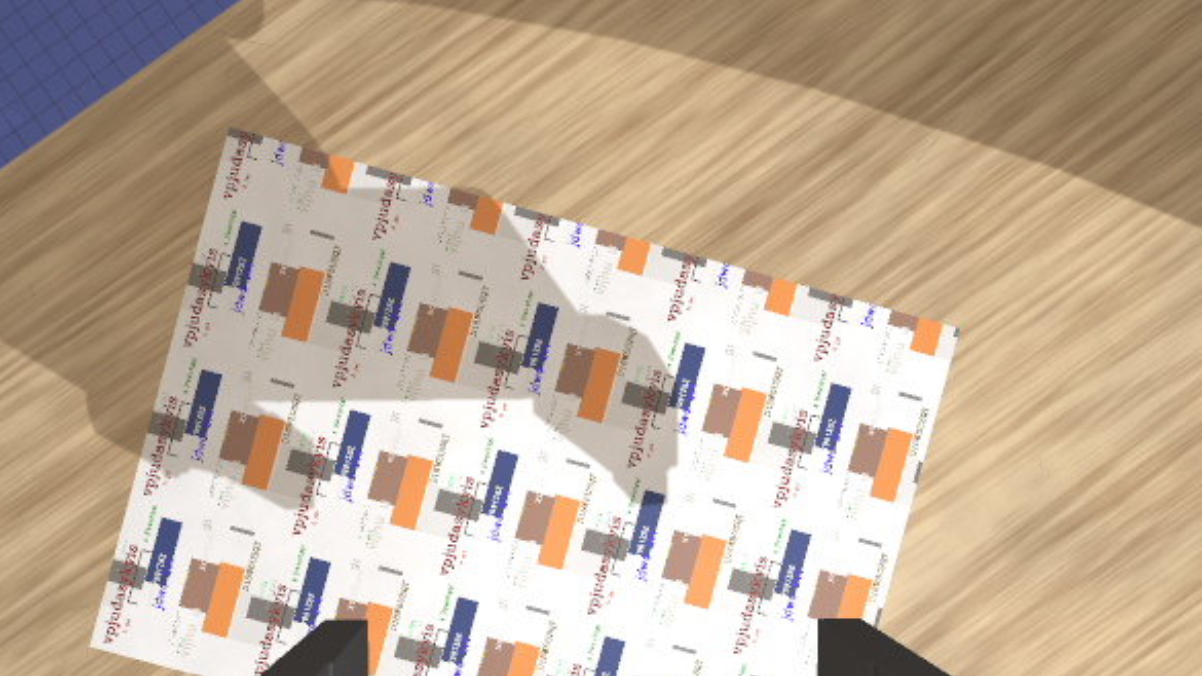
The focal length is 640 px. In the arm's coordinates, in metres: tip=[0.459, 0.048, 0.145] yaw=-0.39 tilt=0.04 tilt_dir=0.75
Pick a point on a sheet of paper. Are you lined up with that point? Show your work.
Sheet of paper: at (522, 479)
Where the gripper would land: (570, 568)
Offset right in the image ~ -0.019 m
Offset up in the image ~ 0.035 m
Image right, in the arm's axes = (cos(yaw), sin(yaw)) = (cos(-0.39), sin(-0.39)) = (0.925, -0.380)
Image up, in the arm's axes = (-sin(yaw), cos(yaw)) = (0.380, 0.925)
Move = offset right * image right + offset up * image up = -0.019 * (0.925, -0.380) + 0.035 * (0.380, 0.925) = (-0.004, 0.040) m
New position = tip + move = (0.459, 0.048) + (-0.004, 0.040) = (0.455, 0.088) m
Length of the move = sqrt((-0.004)**2 + 0.040**2) = 0.040 m
Lined up (within 0.02 m)? 0.040 >= 0.02, so no
